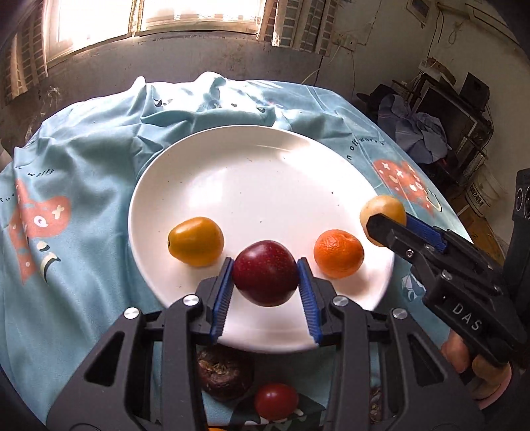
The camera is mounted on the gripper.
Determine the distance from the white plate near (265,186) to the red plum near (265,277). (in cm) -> About 14.0 cm.
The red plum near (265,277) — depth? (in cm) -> Estimated at 10.1 cm.
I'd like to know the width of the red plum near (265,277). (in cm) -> Approximately 3.6 cm.
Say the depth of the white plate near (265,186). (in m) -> The camera is 0.227 m from the white plate near (265,186).
